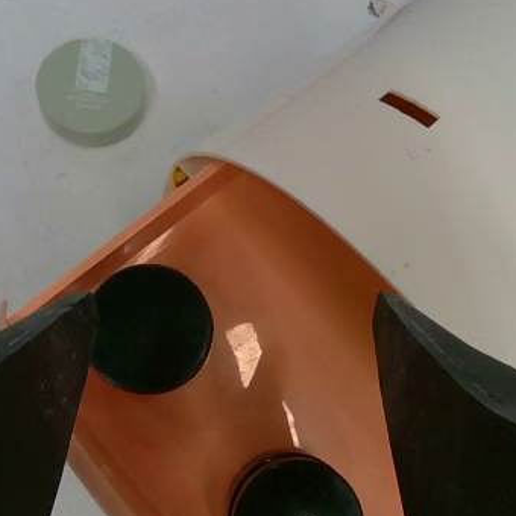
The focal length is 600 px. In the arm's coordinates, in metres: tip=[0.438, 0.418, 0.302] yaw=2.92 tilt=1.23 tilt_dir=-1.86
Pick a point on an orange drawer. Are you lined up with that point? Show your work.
Orange drawer: pixel (289, 273)
Going straight down, the gripper lands at: (209, 347)
Offset right in the image ≈ 0.036 m
Offset up in the image ≈ 0.037 m
Image right, in the arm's axes = (cos(yaw), sin(yaw)) = (cos(2.92), sin(2.92)) = (-0.976, 0.220)
Image up, in the arm's axes = (-sin(yaw), cos(yaw)) = (-0.220, -0.976)
Move = offset right × image right + offset up × image up = 0.036 × (-0.976, 0.220) + 0.037 × (-0.220, -0.976) = (-0.043, -0.028) m
Goal = tip + move = (0.438, 0.418) + (-0.043, -0.028) = (0.395, 0.390) m
Distance to move = √((-0.043)² + (-0.028)²) = 0.051 m
Lined up (within 0.02 m)? 0.051 ≥ 0.02, so no
